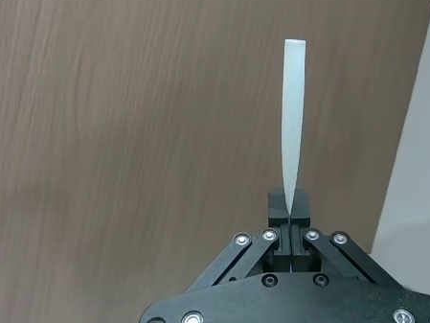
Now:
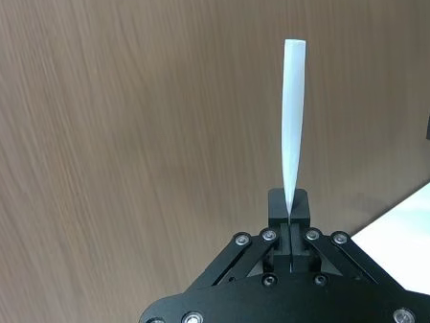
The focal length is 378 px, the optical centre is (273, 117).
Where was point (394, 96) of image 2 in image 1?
[312, 212]
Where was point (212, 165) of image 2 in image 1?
[114, 239]
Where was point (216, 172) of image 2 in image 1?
[116, 248]
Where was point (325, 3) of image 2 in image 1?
[279, 110]
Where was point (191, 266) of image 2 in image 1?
out of view
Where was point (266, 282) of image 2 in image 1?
on the gripper
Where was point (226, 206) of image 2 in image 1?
[112, 289]
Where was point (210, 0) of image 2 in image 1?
[177, 74]
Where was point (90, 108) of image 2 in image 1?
[4, 144]
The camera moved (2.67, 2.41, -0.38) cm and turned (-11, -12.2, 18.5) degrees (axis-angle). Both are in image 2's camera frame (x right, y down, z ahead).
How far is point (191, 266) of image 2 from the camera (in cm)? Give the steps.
Same point in image 1: out of view, so can't triangulate
Estimated depth ≈ 41.3 cm
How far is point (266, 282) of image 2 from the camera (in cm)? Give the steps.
Same point in image 1: it moves with the camera, so can't triangulate
Estimated depth ≈ 13.5 cm
